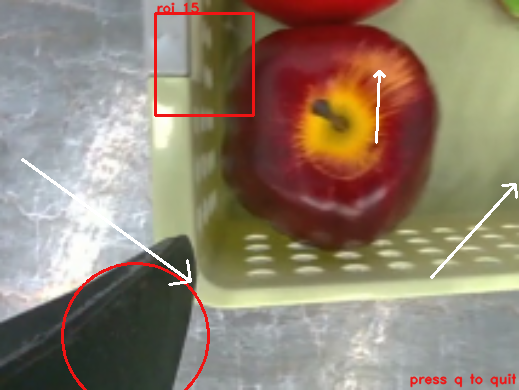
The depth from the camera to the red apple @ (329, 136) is 7.1 inches.
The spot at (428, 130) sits 7.5 inches from the camera.
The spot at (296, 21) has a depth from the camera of 8.4 inches.
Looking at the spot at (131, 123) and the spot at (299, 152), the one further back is the spot at (131, 123).
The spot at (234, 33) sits 10.2 inches from the camera.
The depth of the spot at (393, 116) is 7.2 inches.
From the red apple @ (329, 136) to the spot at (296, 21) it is 2.1 inches.
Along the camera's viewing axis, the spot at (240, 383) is 10.9 inches out.
